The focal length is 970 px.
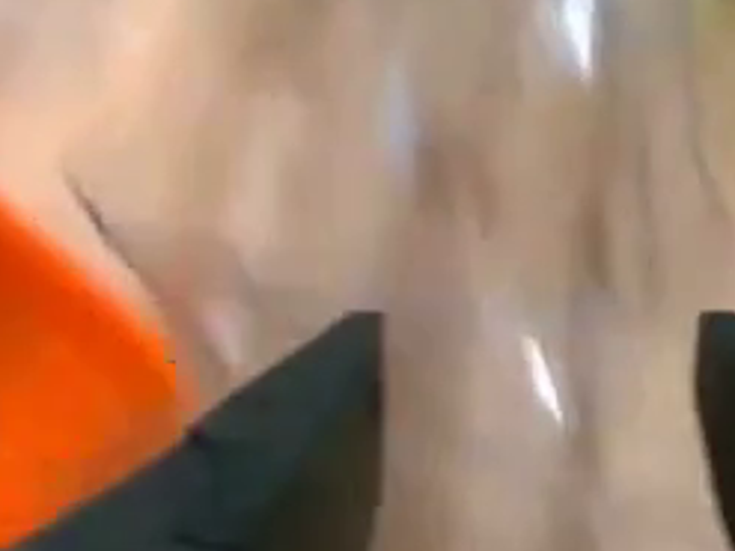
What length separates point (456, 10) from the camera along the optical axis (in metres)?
0.442

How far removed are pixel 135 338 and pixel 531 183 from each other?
0.167m

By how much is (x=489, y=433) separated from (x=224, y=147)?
167 mm

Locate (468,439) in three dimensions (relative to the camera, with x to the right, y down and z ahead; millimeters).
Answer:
(35, 55, 334)

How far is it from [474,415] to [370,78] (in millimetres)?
164

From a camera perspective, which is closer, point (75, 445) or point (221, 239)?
point (75, 445)

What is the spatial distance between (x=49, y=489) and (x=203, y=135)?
15.9 centimetres

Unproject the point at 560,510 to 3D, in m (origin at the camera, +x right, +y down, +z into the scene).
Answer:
(0.064, 0.077, 0.319)

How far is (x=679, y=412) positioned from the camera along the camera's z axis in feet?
1.090

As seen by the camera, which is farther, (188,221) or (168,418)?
(188,221)

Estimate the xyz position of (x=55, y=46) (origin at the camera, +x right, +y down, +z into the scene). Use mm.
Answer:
(-141, -105, 448)

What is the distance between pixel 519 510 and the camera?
1.052 feet

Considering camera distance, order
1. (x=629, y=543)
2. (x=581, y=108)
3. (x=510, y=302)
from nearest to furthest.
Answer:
(x=629, y=543)
(x=510, y=302)
(x=581, y=108)

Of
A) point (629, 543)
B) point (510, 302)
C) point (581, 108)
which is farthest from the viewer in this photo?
point (581, 108)

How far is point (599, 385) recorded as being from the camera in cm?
34.0

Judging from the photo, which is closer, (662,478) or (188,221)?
(662,478)

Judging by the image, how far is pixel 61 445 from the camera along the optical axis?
1.094ft

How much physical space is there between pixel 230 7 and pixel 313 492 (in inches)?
16.12

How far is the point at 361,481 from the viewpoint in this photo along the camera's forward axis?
9.3 centimetres

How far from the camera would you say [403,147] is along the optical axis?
0.403m

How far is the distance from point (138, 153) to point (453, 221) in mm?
136

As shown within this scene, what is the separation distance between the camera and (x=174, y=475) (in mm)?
71

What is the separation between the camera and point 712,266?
0.361 metres
